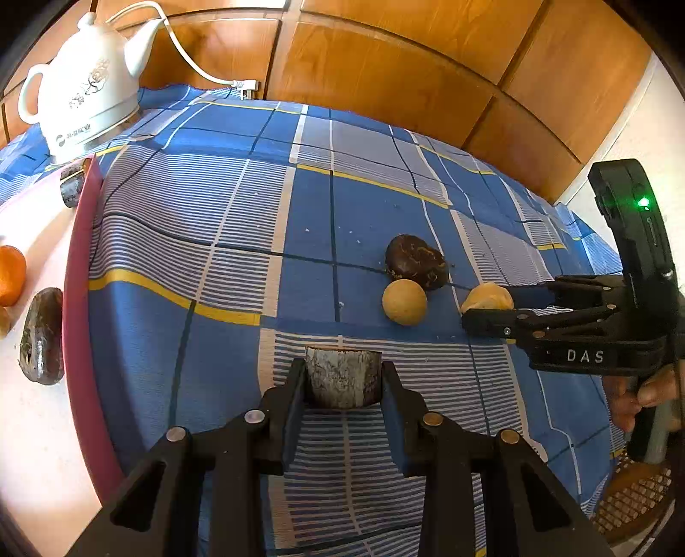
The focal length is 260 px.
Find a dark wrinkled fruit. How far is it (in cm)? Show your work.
Location: (410, 258)
Endpoints: (385, 251), (448, 272)
Size in pixels = sqrt((448 - 385)**2 + (272 - 251)**2) = 66 px
True size ~ 4.4 cm
Depth = focal length * true size / size in pixels = 260 * 4.4 / 66 = 17.3 cm
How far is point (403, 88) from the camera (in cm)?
32.6
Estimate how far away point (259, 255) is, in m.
0.151
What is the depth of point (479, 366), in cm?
15.6
